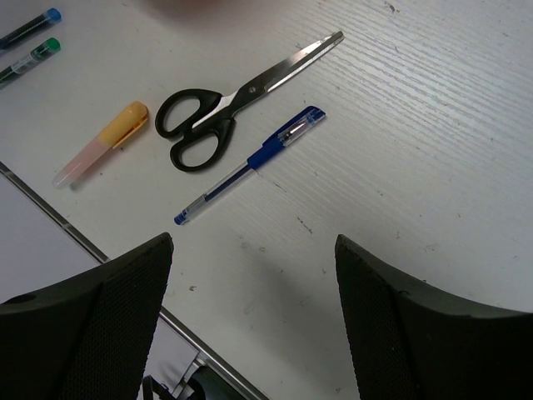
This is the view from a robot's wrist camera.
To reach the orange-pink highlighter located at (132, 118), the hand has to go left.
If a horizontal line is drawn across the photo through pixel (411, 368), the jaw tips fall above it.
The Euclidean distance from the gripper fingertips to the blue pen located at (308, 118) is 0.114 meters.
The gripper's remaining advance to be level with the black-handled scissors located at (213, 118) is 0.128 meters.
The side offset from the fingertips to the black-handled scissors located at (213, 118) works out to 0.035 meters left.
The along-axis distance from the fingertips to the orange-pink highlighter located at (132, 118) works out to 0.139 meters.
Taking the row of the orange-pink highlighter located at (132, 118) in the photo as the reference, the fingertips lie below it.
